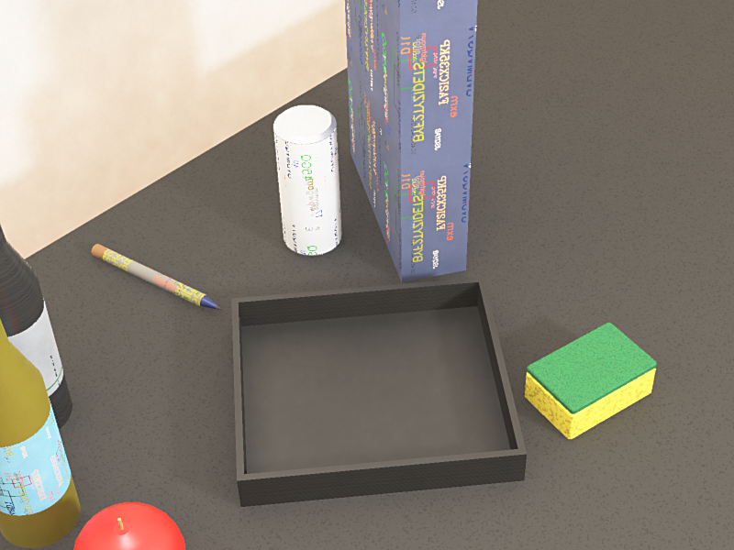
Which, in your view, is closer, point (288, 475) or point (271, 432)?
point (288, 475)

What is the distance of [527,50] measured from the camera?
1.381 meters

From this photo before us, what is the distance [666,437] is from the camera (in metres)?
0.984

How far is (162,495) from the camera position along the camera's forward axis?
95.5 cm

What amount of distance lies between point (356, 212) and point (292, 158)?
0.455 ft

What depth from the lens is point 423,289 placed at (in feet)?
3.510

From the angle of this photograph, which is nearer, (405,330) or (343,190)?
(405,330)

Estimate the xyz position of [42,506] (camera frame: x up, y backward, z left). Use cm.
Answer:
(-16.4, -89.6, 22.9)

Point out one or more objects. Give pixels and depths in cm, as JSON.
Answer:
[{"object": "tray", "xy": [371, 392], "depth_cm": 102.1}, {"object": "can", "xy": [308, 179], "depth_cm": 108.0}]

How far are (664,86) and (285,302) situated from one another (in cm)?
51.1

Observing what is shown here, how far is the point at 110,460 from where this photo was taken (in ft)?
3.216

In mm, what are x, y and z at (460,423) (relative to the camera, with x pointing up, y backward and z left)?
(-117, -995, -73)

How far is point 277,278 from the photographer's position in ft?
3.695

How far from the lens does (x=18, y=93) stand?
1333mm

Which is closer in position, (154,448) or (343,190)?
(154,448)

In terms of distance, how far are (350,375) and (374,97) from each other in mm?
239

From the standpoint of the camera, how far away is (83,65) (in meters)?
1.380

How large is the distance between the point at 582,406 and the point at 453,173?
0.222 m
